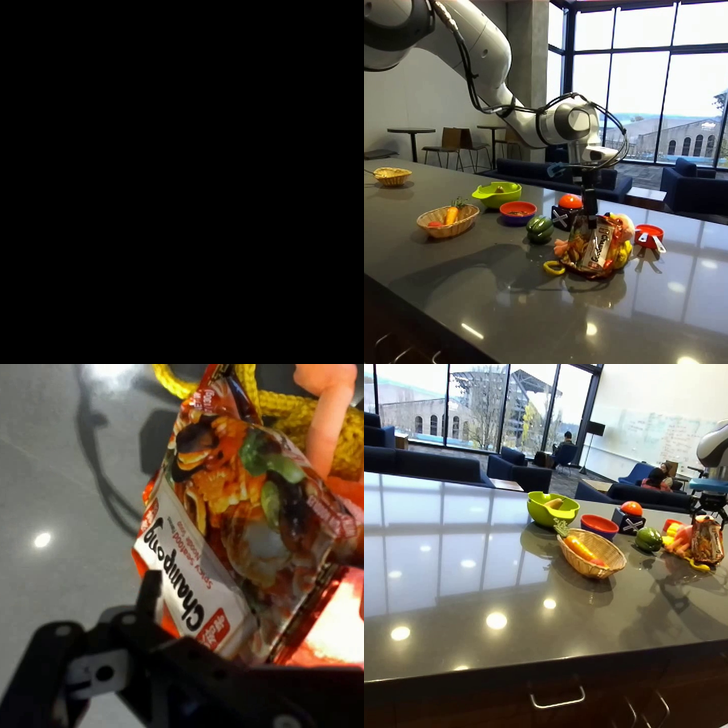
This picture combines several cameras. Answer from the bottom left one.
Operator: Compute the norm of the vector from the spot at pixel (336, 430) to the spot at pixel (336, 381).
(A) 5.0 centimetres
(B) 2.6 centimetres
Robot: B
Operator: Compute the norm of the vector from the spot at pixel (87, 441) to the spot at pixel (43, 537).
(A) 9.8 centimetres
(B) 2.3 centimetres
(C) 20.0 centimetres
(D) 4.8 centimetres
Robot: A
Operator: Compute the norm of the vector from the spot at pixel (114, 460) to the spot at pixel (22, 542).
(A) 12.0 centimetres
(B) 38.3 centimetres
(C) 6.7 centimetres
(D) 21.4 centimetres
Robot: A
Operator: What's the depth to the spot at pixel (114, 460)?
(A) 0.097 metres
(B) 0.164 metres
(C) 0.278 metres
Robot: C
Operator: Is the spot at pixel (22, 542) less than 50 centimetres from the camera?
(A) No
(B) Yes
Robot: B
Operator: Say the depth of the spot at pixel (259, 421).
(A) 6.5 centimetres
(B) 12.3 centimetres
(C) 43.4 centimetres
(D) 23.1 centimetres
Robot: D
